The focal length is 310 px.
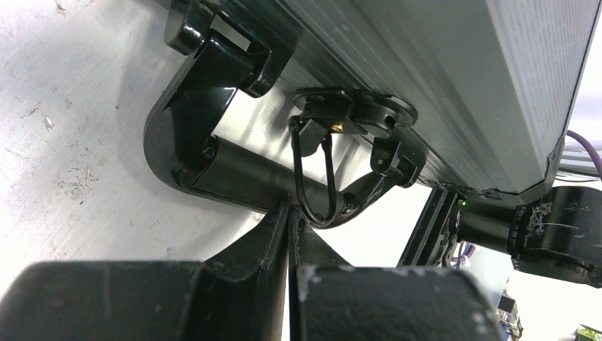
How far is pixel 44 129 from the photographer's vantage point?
0.097m

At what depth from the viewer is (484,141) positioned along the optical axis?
126 millimetres

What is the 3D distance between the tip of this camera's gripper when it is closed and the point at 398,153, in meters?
0.069

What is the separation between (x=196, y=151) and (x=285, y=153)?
0.209 feet

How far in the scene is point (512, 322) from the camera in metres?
0.680

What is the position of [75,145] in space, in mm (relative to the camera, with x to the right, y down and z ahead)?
(-76, -10, 104)

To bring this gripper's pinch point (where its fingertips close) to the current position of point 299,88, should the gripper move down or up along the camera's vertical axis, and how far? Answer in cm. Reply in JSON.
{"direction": "up", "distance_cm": 5.5}

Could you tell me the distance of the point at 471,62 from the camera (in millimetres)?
86

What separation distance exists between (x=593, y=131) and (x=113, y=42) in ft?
2.226

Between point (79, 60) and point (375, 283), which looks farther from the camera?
point (79, 60)

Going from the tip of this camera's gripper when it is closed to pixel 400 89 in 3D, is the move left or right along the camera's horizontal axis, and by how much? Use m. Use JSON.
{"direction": "right", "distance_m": 0.040}

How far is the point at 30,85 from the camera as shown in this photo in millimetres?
93

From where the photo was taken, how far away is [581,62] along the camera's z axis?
7.75 inches

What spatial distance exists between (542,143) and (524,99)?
0.062 metres

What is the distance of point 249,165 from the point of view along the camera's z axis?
12.9 cm

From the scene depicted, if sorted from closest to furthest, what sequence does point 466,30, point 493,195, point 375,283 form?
1. point 375,283
2. point 466,30
3. point 493,195

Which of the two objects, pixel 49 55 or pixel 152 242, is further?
pixel 152 242

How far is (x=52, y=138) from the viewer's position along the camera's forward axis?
0.099 meters

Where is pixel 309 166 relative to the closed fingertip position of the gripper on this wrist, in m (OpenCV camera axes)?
(0.011, -0.021, 0.032)

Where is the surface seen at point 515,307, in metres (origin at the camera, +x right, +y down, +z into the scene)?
(0.468, 0.289, 0.656)

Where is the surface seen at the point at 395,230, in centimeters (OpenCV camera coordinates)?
(8.7, 5.1, 27.7)

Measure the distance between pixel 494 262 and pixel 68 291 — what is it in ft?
2.244

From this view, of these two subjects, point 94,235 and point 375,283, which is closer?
point 375,283

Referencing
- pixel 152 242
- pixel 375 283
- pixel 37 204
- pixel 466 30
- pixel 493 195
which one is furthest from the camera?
pixel 493 195

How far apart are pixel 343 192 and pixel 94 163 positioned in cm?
12.7

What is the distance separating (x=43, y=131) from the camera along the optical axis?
97mm

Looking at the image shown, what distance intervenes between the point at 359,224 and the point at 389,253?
2.52 inches
